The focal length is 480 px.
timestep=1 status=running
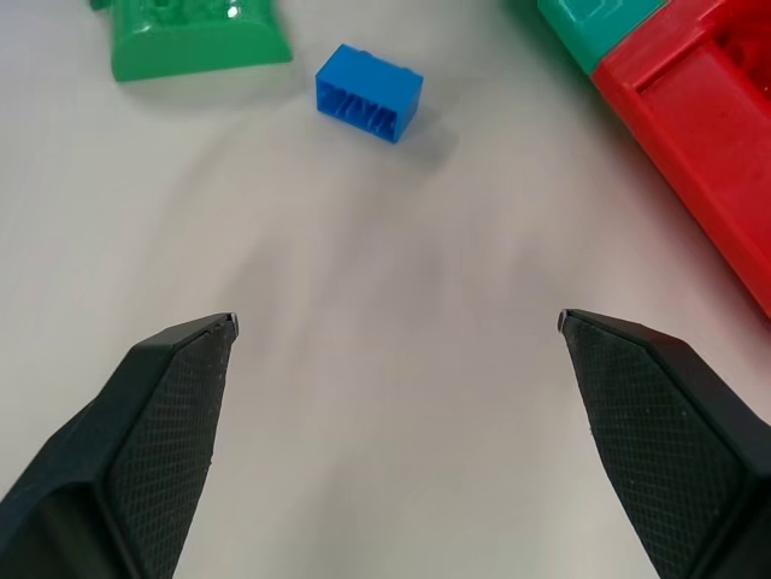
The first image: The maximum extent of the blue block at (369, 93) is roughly 4 cm.
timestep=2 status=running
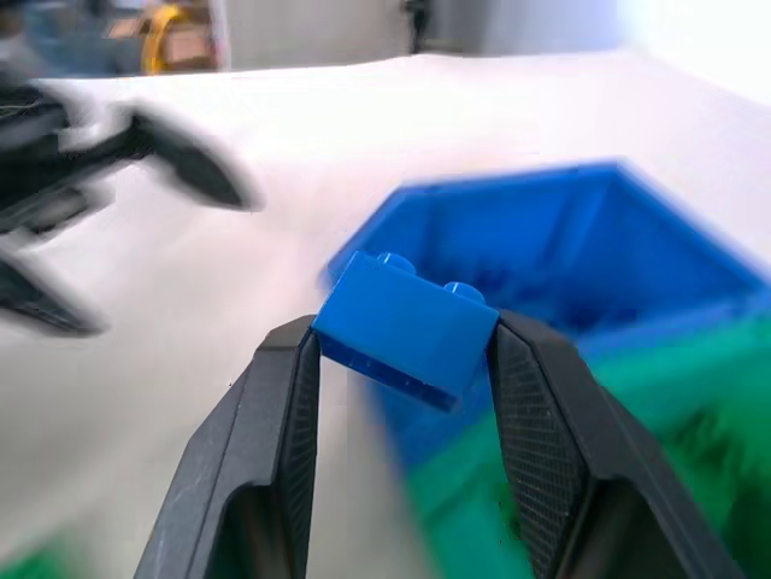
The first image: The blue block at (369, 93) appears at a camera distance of 17 cm.
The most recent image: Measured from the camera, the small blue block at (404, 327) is 9 cm away.
